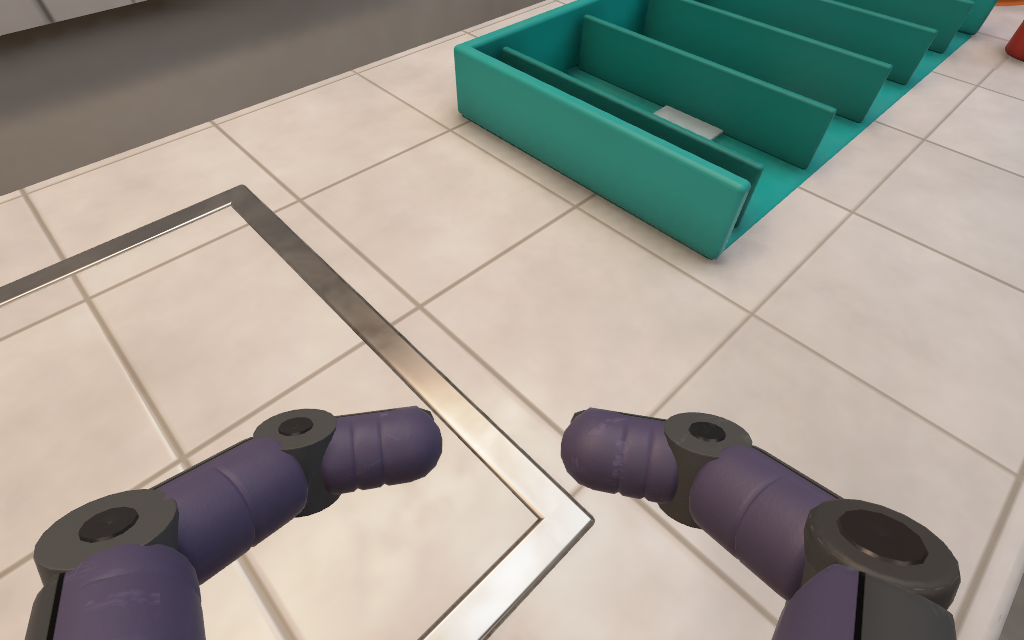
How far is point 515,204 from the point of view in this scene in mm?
484

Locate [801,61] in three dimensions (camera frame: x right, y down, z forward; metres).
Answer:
(0.324, -0.289, 0.587)

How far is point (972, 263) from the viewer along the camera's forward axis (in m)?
0.44

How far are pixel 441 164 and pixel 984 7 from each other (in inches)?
30.80

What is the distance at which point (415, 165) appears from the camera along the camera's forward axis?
20.59 inches

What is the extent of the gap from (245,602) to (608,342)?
26.8 cm

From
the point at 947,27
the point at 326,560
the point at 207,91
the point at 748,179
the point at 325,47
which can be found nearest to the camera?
the point at 326,560

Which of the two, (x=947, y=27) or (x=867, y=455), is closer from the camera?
(x=867, y=455)

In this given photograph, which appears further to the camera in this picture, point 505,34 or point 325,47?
point 325,47

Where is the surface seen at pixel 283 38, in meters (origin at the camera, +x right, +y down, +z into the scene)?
(-0.538, -0.663, 1.237)

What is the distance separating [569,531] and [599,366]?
0.12 m

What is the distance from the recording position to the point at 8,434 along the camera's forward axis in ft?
1.08

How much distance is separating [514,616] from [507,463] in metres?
0.08

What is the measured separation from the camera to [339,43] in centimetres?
133.7

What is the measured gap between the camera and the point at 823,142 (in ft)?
1.82

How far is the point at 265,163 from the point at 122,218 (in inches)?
5.22

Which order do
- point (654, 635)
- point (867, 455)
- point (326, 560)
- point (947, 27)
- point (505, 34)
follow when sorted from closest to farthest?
point (654, 635)
point (326, 560)
point (867, 455)
point (505, 34)
point (947, 27)

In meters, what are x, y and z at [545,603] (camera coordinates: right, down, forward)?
(0.017, 0.146, 0.271)

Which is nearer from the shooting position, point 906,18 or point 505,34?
point 505,34

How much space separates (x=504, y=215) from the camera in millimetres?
474

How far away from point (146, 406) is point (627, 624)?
1.057ft

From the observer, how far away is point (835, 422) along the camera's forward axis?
0.34 metres

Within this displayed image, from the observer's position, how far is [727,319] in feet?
1.30
